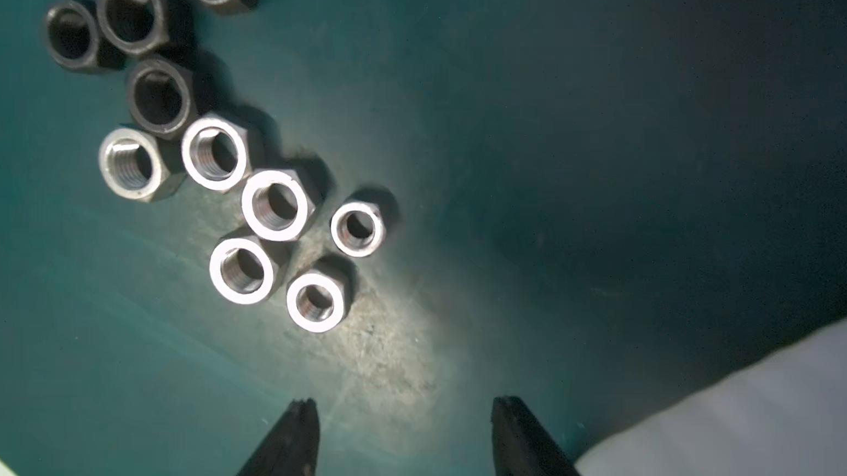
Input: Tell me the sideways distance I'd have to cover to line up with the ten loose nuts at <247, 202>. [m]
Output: Maybe 0.055 m left.
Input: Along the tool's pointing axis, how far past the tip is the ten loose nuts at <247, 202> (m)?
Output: About 0.054 m, forward only.
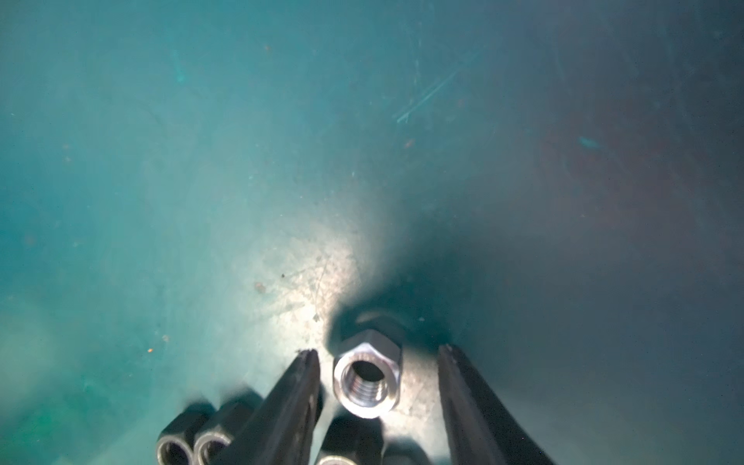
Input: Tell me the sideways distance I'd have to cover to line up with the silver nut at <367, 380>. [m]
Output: Maybe 0.006 m left.
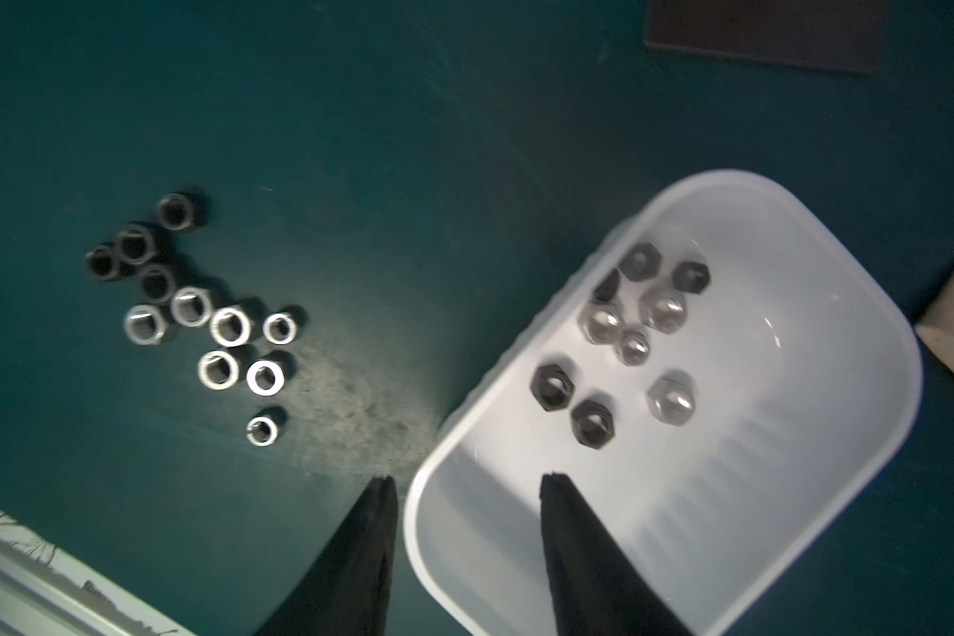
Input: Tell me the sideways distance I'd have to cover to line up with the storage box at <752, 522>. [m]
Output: Maybe 0.160 m right.
